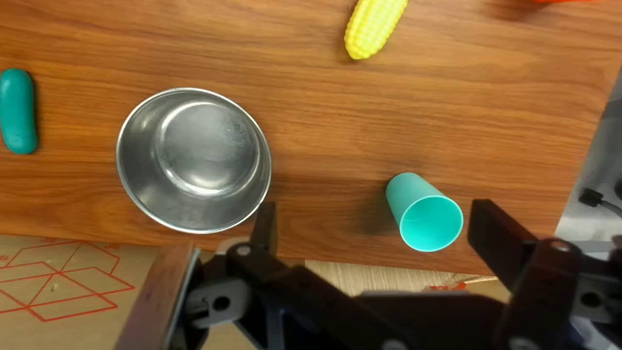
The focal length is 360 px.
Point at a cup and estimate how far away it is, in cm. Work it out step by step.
Location: (428, 217)
Edge pixels: (385, 190), (453, 240)
Span in pixels = √((453 - 385)² + (240 - 190)²) = 84 px
Physical span ≈ 7.6 cm
Distance = focal length × physical span / span in pixels = 360 × 7.6 / 84 = 32.6 cm
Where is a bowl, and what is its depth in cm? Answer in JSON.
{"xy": [195, 163], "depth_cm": 33.3}
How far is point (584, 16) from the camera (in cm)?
30.5
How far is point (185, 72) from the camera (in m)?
0.306
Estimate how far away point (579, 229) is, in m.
1.276
